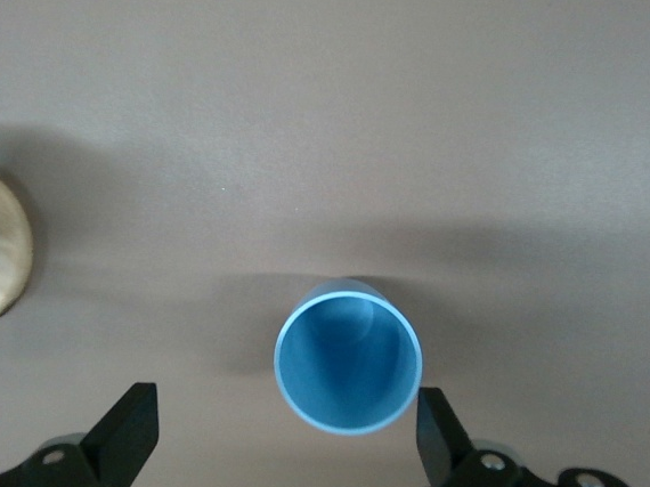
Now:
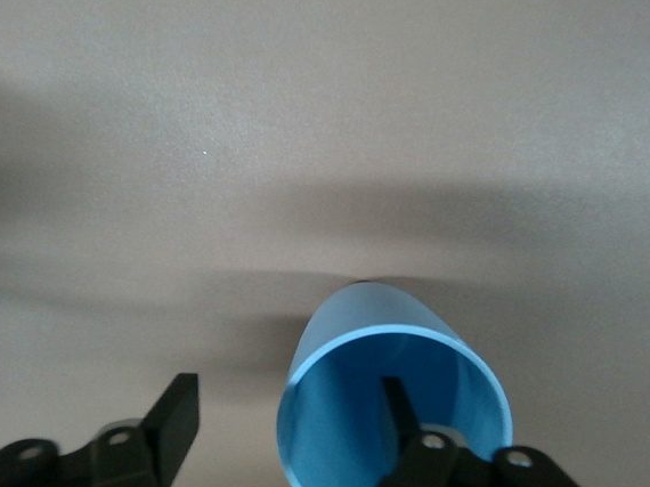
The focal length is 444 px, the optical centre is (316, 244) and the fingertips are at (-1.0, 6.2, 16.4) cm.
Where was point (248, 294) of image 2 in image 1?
[256, 292]
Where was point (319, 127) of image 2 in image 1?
[304, 170]
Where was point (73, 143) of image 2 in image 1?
[129, 183]
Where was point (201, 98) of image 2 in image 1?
[221, 151]
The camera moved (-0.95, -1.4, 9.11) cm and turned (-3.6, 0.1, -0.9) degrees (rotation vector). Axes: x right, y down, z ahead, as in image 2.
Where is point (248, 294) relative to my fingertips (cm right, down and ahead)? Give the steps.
Same point in image 1: (256, 292)
Lens distortion: small
With the camera's turn undone = (256, 292) rotated by (3.6, -0.1, 0.9) degrees = (255, 263)
Shift in y = 263 - 294 = -31 px
Pixels from centre = 263 - 244 = 19 px
Depth = (focal length * move down - pixels from centre * move ahead) / shift = (444 * (-1.4) - 19 * 9.11) / (-31) = (-621.6 - 173.09) / (-31) = -794.69 / (-31) = 25.6 cm
Right of the camera = (x - centre x) * depth / focal length = (248 - 316) * 25.6 / 444 = -3.9 cm
Down from the camera = (y - centre y) * depth / focal length = (294 - 244) * 25.6 / 444 = 2.9 cm
Offset = (right, down, depth) - fingertips = (-3.9, 2.9, 25.6) - (-1.0, 6.2, 16.4) = (-2.9, -3.3, 9.2) cm
Between the fingers? no
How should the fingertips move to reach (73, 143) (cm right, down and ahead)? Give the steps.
Same point in image 1: (129, 183)
Lens distortion: small
With the camera's turn undone = (129, 183) rotated by (3.6, -0.1, 0.9) degrees = (127, 151)
Shift in x = 127 - 73 = 54 px
Pixels from centre = 127 - 316 = -189 px
Depth = (focal length * move right - pixels from centre * move ahead) / shift = (444 * (-0.95) - (-189) * 9.11) / 54 = (-421.8 - (-1721.79)) / 54 = 1299.99 / 54 = 24.1 cm
Right of the camera ≈ -13.3 cm
Down from the camera ≈ -5.6 cm
Offset = (right, down, depth) - fingertips = (-13.3, -5.6, 24.1) - (-1.0, 6.2, 16.4) = (-12.3, -11.8, 7.7) cm
Between the fingers? no
